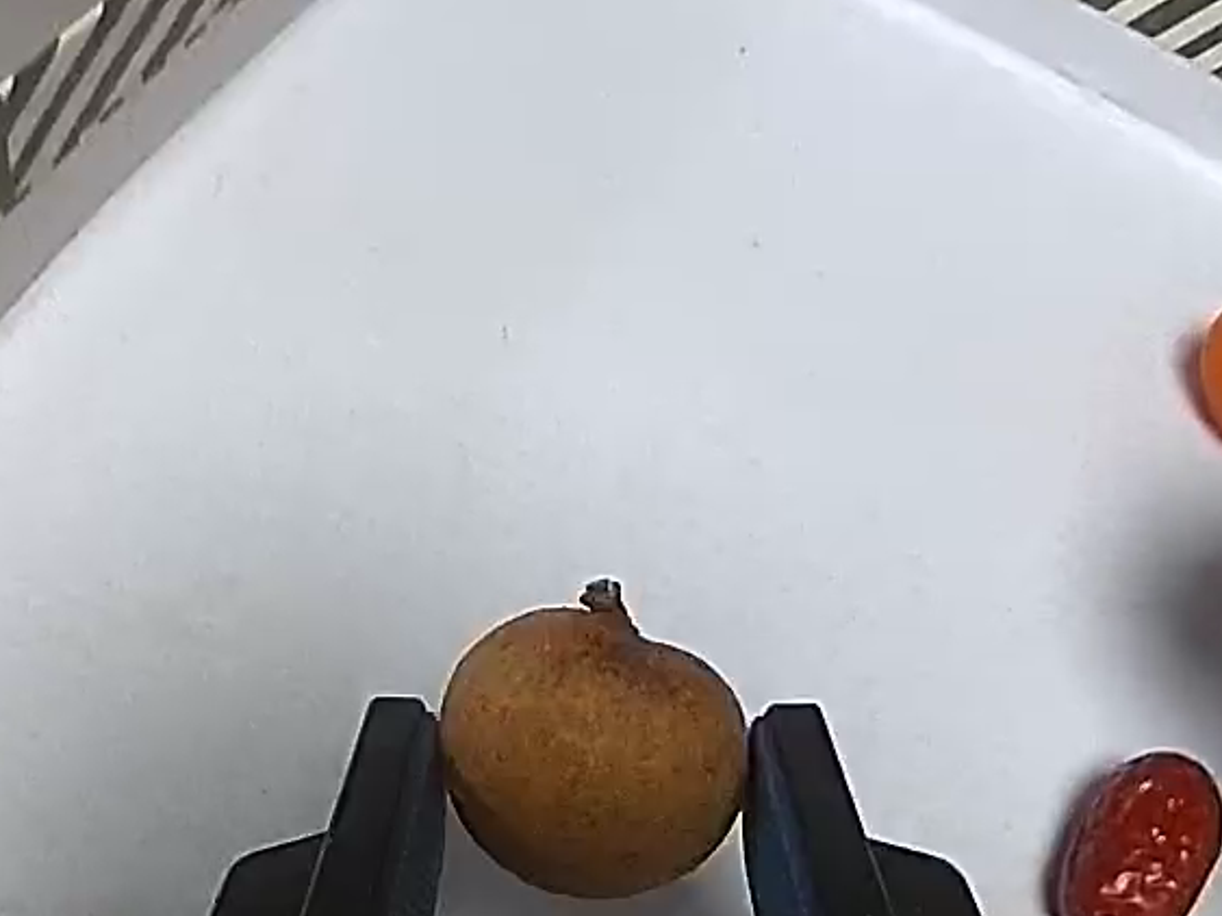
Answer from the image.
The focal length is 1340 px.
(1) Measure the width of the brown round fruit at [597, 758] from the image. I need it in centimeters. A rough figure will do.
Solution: 3
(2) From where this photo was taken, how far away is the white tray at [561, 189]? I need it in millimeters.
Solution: 215
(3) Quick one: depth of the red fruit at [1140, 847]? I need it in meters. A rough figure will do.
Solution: 0.15
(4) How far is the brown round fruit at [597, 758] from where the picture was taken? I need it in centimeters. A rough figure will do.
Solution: 11
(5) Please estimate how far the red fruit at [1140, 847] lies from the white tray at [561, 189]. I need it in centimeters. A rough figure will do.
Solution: 13
